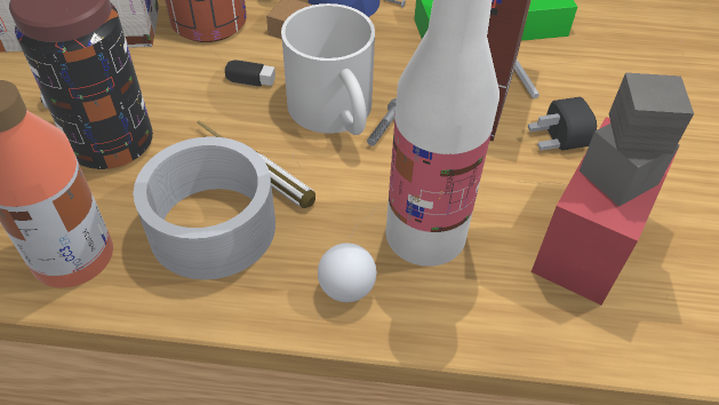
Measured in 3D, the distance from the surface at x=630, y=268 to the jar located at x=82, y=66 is 407mm.
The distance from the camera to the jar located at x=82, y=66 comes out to 461mm.
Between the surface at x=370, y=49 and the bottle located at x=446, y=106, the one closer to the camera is the bottle located at x=446, y=106.
